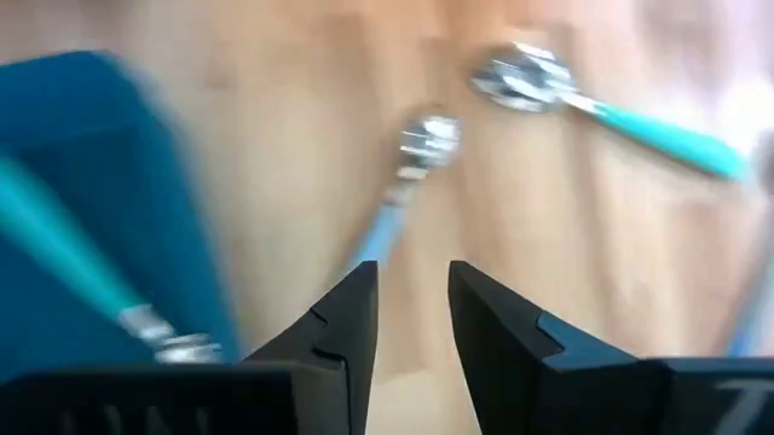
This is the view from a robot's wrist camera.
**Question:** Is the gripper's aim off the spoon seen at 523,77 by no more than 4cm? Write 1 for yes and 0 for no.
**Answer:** 0

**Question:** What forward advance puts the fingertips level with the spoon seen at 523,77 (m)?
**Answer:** about 0.161m

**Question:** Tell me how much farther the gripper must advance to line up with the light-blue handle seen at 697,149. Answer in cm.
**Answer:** about 16.2cm

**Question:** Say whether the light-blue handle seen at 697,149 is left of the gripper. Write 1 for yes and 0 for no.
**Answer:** 0

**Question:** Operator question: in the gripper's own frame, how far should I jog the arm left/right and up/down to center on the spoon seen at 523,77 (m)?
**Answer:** 0.074m to the right, then 0.050m up

